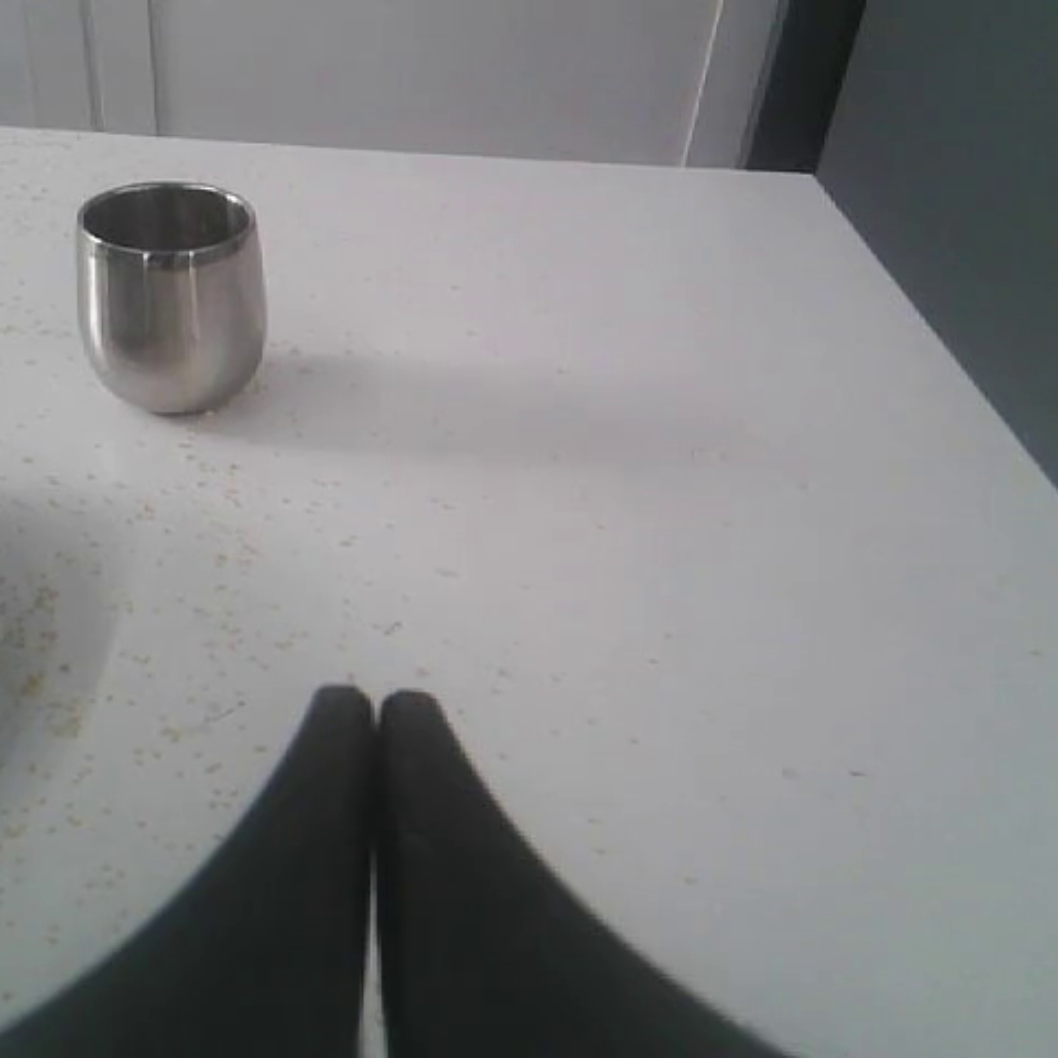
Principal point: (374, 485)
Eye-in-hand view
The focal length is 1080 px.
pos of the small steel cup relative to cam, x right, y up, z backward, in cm (-7.7, 6.4, -41.6)
